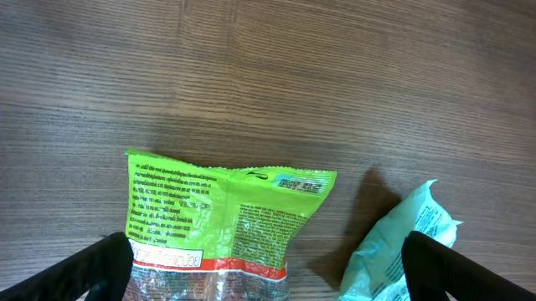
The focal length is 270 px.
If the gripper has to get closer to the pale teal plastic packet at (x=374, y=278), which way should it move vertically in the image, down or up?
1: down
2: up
1

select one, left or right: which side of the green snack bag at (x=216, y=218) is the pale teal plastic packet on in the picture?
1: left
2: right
2

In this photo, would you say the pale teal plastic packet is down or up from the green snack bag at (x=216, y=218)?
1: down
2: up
1

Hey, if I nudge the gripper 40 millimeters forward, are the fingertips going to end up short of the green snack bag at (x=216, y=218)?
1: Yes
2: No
1

